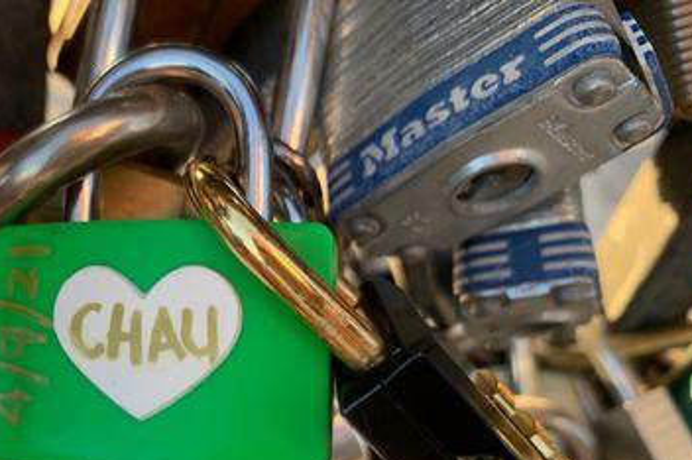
Query: Straight-line distance, the black padlock at [457, 443] to the heart shape at [146, 333]?
Result: 3.8 cm
Query: Straight-line distance, the green padlock at [152, 350] to the point at [238, 409]?
Result: 1.2 cm
Query: Straight-line distance, the point at [248, 301] to the point at [488, 439]?
Result: 3.2 cm
Query: Report the depth value at the green padlock at [152, 350].
Result: 18.1 cm
Query: How far from the camera would you say the heart shape is?
Result: 18.1 cm
